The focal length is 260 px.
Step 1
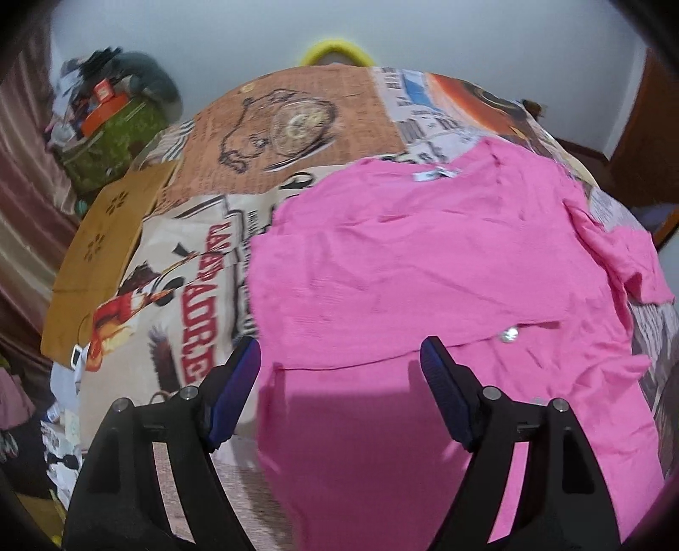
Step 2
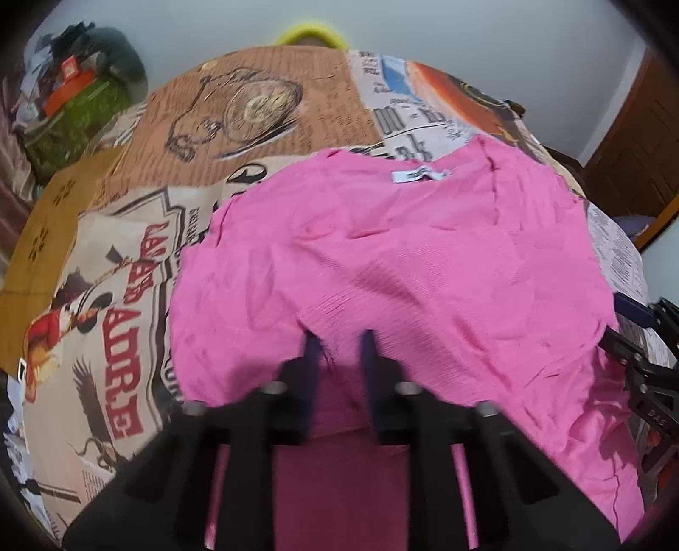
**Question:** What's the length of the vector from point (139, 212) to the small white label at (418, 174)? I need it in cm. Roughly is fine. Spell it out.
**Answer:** Thirty-two centimetres.

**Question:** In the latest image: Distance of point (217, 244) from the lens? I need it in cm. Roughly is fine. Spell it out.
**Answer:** Eighteen centimetres.

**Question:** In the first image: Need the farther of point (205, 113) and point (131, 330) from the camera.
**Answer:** Point (205, 113).

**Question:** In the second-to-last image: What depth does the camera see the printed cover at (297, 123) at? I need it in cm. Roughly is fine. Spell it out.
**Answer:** Forty centimetres.

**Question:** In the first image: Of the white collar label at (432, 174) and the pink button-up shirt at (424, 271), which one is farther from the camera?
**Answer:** The white collar label.

